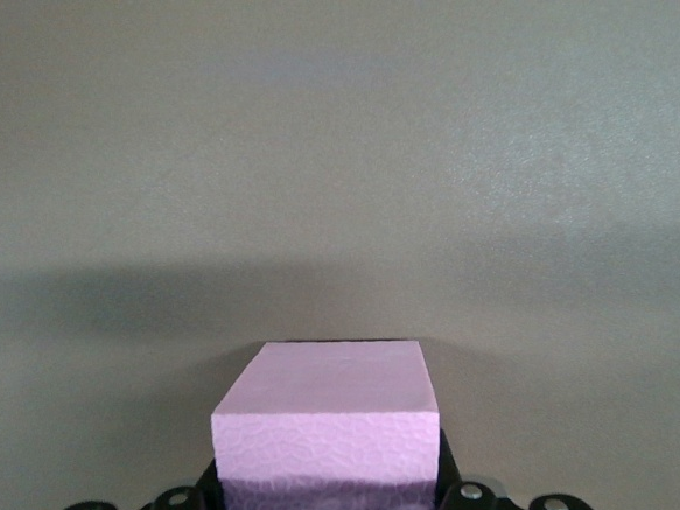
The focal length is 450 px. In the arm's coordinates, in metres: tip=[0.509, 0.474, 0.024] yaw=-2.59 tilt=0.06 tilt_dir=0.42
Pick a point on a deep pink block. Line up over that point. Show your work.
Deep pink block: pixel (327, 426)
Spot straight below the gripper: (338, 446)
Gap right in the picture ≈ 0.003 m
Gap up in the picture ≈ 0.028 m
Picture right, in the arm's axes = (cos(yaw), sin(yaw)) = (cos(-2.59), sin(-2.59)) = (-0.852, -0.524)
Picture up, in the arm's axes = (-sin(yaw), cos(yaw)) = (0.524, -0.852)
Move = gap right × picture right + gap up × picture up = 0.003 × (-0.852, -0.524) + 0.028 × (0.524, -0.852) = (0.012, -0.025) m
Goal = tip + move = (0.509, 0.474) + (0.012, -0.025) = (0.521, 0.449) m
Distance to move = √(0.012² + (-0.025)²) = 0.028 m
Lined up before moving (within 0.02 m)? 0.028 ≥ 0.02, so no
